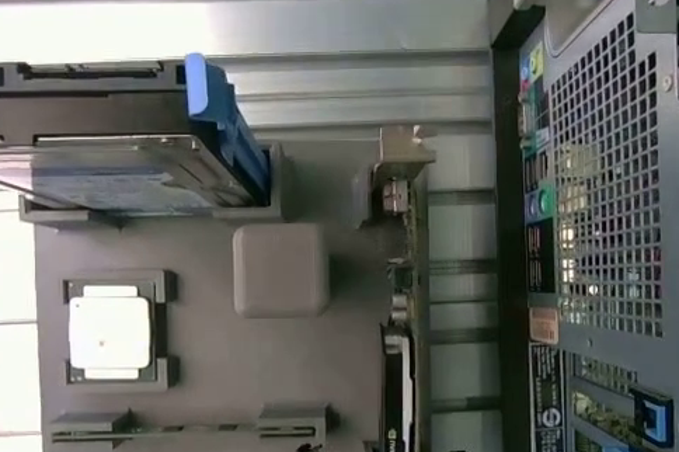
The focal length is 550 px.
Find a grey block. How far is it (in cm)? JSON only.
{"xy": [282, 271], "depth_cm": 16.9}
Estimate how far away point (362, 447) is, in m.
0.311
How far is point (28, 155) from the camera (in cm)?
16.6
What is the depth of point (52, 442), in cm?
28.1
